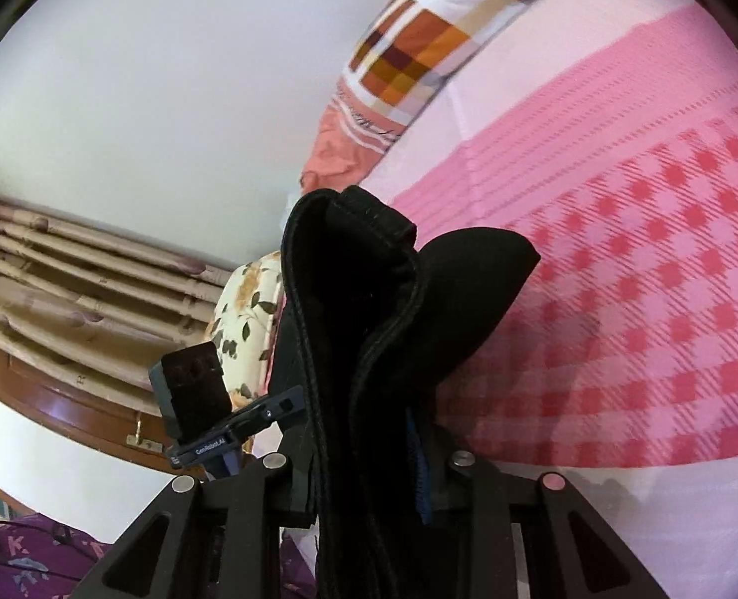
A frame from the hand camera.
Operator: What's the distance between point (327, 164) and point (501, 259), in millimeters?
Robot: 528 millimeters
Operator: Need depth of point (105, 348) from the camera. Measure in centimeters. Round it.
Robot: 91 centimeters
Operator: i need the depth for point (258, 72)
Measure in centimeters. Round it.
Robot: 47 centimeters
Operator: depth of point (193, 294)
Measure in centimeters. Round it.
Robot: 111 centimeters
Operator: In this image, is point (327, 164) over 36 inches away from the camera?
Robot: no
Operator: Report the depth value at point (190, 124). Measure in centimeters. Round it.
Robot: 58 centimeters
